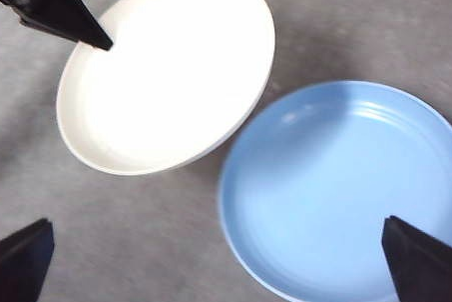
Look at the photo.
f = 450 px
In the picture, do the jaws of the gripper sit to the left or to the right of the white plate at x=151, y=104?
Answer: Right.
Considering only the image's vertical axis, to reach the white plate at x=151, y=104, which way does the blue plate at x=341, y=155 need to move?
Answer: Up.
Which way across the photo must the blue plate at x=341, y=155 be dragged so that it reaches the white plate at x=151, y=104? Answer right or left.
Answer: Left.
